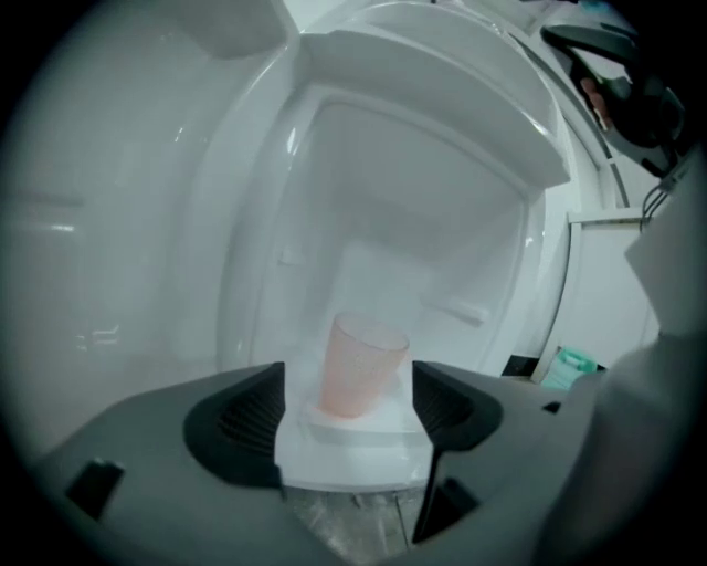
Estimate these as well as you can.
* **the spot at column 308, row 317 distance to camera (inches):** 11
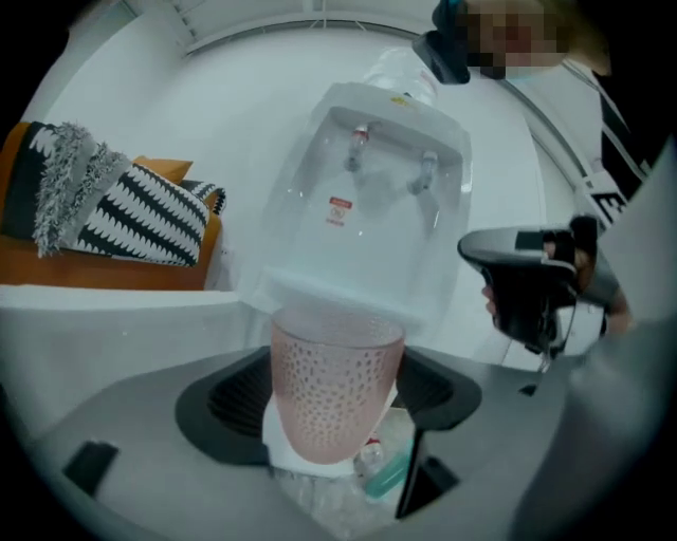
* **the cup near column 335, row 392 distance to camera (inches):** 2
